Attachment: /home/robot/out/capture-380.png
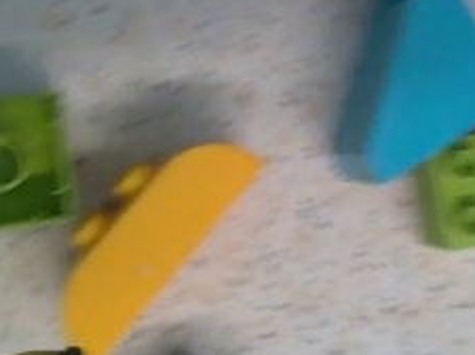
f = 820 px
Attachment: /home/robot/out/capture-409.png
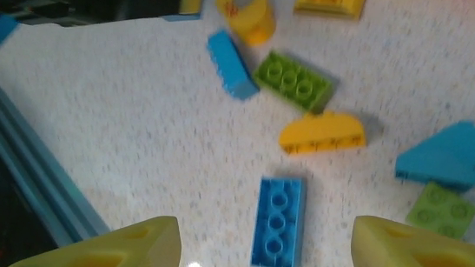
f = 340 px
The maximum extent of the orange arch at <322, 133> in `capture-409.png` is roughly 62 mm.
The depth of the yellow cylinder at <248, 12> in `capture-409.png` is 313 mm.
